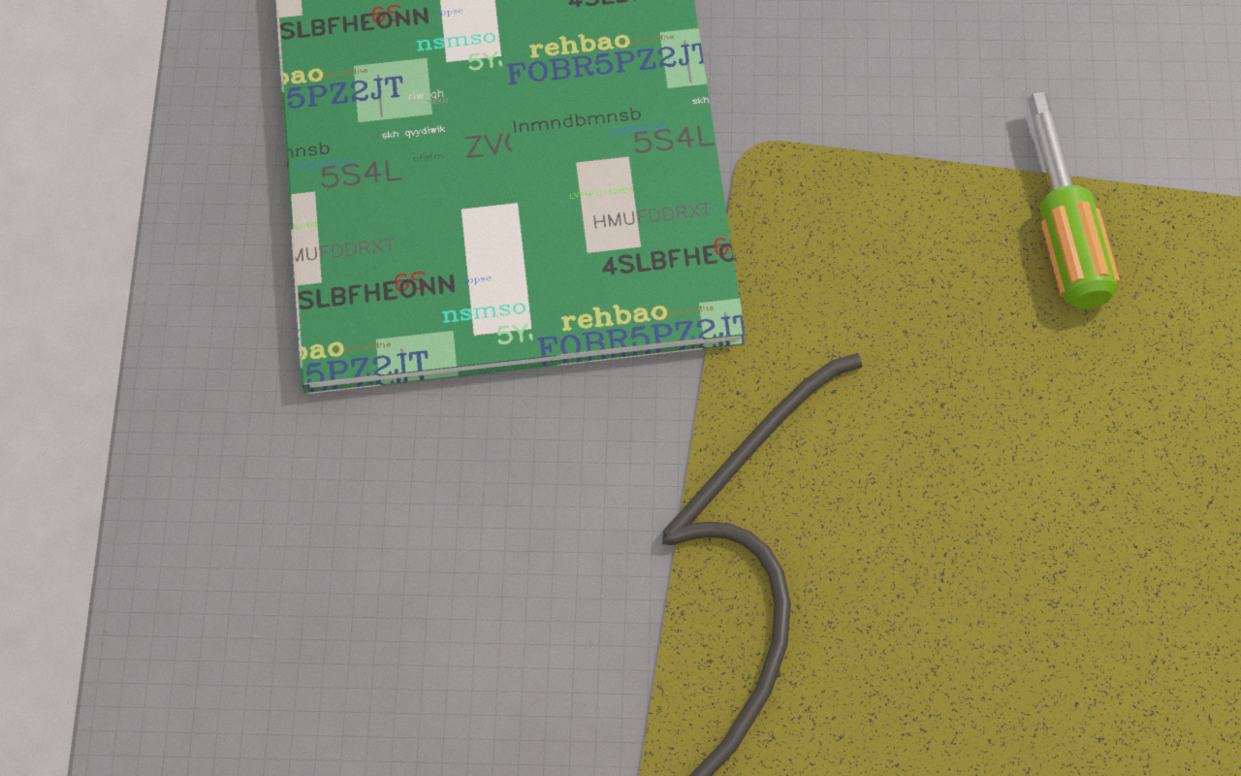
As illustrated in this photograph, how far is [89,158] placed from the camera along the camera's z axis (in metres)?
2.011

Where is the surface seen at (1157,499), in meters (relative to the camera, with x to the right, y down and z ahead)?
(0.201, 0.042, 0.956)

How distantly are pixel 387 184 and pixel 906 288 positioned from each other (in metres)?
0.209

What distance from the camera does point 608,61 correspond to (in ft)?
3.395

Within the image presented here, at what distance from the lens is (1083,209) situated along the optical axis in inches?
38.78

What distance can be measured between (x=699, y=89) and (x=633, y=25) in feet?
0.134

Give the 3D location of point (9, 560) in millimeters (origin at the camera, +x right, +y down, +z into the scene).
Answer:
(-447, 126, 1865)

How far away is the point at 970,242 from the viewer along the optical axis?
1005mm

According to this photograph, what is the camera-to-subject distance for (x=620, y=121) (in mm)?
1022

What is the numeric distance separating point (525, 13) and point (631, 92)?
5.8 centimetres

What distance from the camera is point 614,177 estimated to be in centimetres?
101.1

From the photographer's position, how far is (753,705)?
0.919 meters

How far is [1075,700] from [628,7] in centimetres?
33.7

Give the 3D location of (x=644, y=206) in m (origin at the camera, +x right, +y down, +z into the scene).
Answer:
(0.009, -0.072, 1.005)

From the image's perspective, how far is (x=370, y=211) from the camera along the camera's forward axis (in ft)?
3.304

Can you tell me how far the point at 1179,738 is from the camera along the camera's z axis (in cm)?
91.6

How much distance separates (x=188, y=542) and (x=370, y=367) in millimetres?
96

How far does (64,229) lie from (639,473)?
1.119 m
